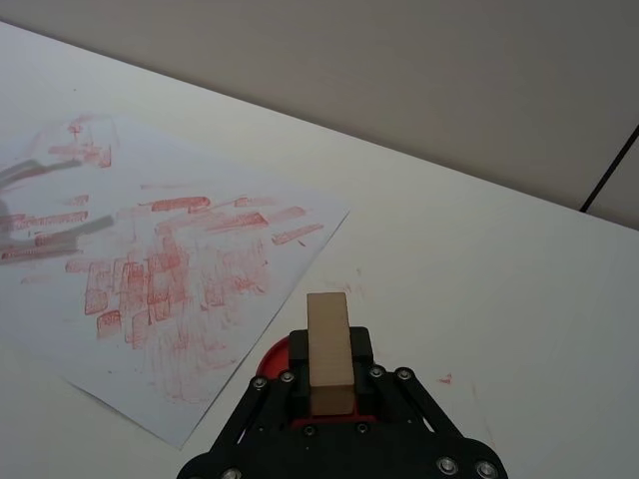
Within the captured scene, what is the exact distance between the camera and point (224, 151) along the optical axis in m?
0.354

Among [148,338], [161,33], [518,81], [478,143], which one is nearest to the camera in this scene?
[148,338]

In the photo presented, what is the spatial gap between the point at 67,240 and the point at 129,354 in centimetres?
10.4

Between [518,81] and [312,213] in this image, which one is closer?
[312,213]

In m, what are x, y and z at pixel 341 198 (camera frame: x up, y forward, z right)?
(0.034, 0.320, 0.017)

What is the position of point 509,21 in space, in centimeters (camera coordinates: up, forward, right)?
(17.6, 31.3, 15.2)

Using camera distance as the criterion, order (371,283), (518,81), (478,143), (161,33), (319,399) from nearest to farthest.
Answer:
(319,399), (371,283), (518,81), (478,143), (161,33)

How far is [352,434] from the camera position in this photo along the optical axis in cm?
10.7

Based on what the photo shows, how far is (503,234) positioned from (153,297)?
257 mm

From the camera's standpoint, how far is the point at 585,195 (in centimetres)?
35.8

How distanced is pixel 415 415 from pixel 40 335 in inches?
7.86

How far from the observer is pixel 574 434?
7.82 inches

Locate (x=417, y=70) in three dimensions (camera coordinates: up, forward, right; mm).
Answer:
(156, 360, 89)

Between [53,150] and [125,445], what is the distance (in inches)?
10.54

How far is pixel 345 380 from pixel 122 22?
0.510m

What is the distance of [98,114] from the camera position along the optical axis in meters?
0.379

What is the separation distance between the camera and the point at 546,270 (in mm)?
283

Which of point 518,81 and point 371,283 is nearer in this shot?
point 371,283

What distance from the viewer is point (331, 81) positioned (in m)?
0.399

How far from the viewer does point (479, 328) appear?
0.790 feet

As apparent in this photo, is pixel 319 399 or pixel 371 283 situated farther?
pixel 371 283

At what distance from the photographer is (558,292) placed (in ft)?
0.883
